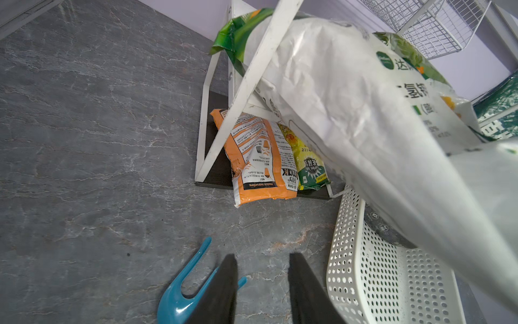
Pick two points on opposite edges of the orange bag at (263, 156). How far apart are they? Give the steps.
Actual size ~ 10.9 cm
Edges: (230, 162), (292, 151)
Size in the image = sqrt((292 - 230)**2 + (162 - 151)**2) = 63 px
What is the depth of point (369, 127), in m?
0.095
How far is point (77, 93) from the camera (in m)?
0.265
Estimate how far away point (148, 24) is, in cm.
40.2
